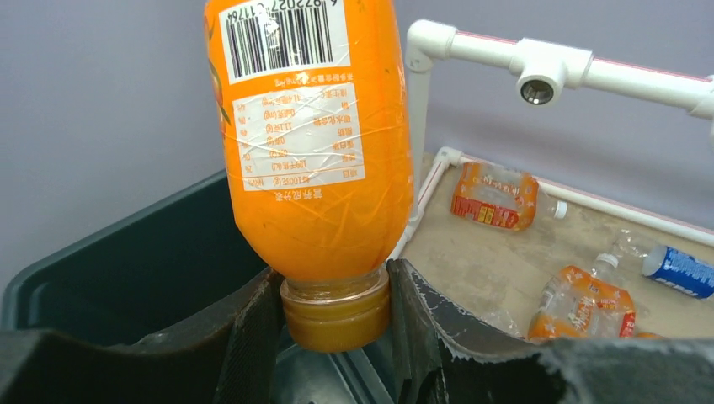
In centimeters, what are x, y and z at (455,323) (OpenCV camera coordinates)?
(2.1, 2.7, 8.2)

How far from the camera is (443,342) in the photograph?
69 mm

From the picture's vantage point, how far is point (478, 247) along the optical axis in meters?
0.652

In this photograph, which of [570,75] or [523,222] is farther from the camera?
[523,222]

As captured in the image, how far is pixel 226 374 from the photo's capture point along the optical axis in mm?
71

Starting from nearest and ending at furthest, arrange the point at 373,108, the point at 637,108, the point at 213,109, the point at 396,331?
1. the point at 373,108
2. the point at 396,331
3. the point at 213,109
4. the point at 637,108

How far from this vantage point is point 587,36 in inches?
19.01

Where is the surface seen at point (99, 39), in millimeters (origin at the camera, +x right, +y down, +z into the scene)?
(-242, -152, 332)

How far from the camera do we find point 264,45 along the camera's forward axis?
9.1cm

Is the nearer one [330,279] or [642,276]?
[330,279]

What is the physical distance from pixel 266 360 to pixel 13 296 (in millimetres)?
312

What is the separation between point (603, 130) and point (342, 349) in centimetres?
62.7

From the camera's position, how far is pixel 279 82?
92 millimetres

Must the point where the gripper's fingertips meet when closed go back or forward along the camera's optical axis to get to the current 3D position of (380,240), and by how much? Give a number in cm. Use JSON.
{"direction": "back", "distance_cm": 4.0}

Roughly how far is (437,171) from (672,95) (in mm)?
449

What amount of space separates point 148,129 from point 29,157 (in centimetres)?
11.3

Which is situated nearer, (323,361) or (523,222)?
(323,361)

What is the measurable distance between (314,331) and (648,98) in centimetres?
34.8

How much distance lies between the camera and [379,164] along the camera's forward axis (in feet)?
0.331

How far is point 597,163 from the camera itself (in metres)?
0.627

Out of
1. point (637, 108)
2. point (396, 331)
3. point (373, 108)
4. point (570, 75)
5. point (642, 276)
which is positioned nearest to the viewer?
point (373, 108)

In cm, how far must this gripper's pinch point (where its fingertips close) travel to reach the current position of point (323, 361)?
47.2

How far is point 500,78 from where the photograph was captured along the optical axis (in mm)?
594

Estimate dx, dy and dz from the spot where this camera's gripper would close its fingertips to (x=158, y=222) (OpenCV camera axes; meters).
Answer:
(-0.181, -0.007, 0.187)

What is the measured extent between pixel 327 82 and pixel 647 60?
558mm

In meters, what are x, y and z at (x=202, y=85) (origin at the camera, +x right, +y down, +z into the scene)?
(-0.197, -0.146, 0.447)

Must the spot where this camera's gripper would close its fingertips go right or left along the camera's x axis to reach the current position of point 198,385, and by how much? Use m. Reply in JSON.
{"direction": "left", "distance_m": 0.019}
